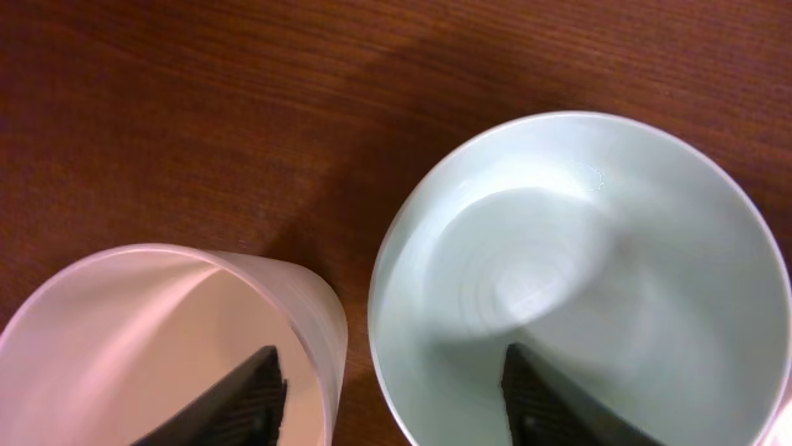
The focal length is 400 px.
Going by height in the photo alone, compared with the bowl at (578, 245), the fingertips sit lower.
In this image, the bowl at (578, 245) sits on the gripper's right.
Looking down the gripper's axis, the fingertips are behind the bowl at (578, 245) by 0.072 m.
